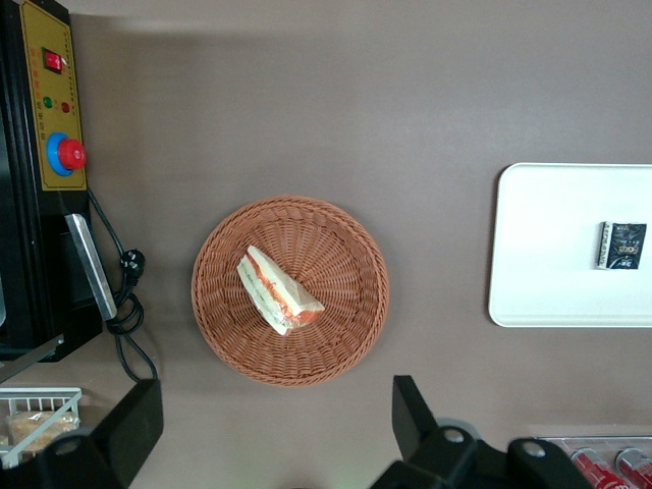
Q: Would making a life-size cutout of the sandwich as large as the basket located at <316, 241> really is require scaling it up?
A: yes
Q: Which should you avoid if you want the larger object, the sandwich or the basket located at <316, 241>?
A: the sandwich
